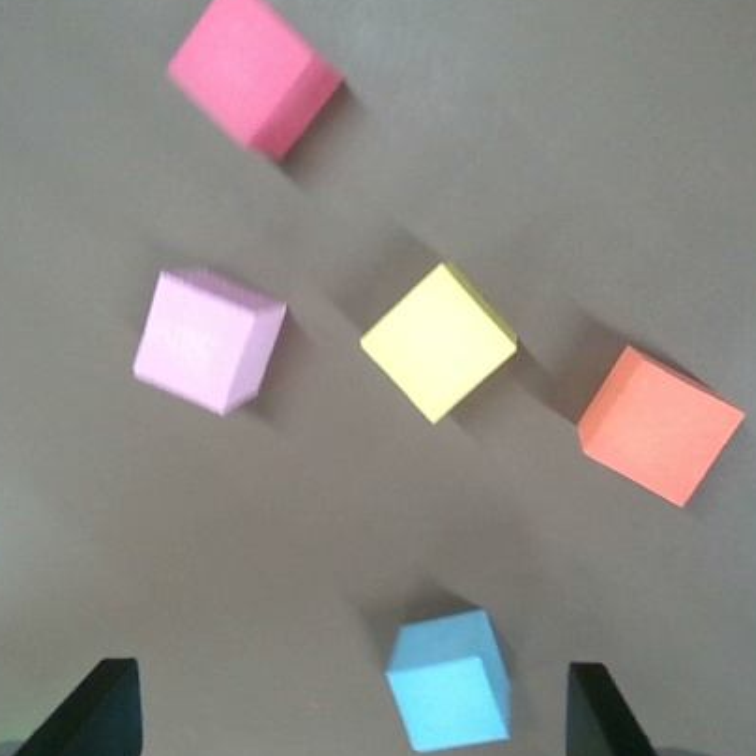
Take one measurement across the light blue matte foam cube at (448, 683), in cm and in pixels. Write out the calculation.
Real size ≈ 7.9 cm
Edge pixels: (435, 620), (461, 745)
Size in pixels = √((461 − 435)² + (745 − 620)²) = 128 px
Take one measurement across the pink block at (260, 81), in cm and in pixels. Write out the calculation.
Real size ≈ 7.9 cm
Edge pixels: (198, 21), (307, 126)
Size in pixels = √((307 − 198)² + (126 − 21)²) = 151 px
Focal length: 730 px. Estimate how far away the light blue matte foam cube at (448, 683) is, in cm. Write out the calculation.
Distance = focal length × real size / size in pixels = 730 × 7.9 / 128 = 45.1 cm
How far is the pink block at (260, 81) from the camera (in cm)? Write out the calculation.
Distance = focal length × real size / size in pixels = 730 × 7.9 / 151 = 38.2 cm
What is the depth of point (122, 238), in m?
0.472
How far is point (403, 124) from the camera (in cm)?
42.5
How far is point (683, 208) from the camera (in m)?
0.413
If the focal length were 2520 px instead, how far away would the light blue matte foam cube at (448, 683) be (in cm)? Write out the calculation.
Distance = focal length × real size / size in pixels = 2520 × 7.9 / 128 = 155.5 cm
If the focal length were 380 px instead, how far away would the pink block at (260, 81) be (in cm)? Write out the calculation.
Distance = focal length × real size / size in pixels = 380 × 7.9 / 151 = 19.9 cm
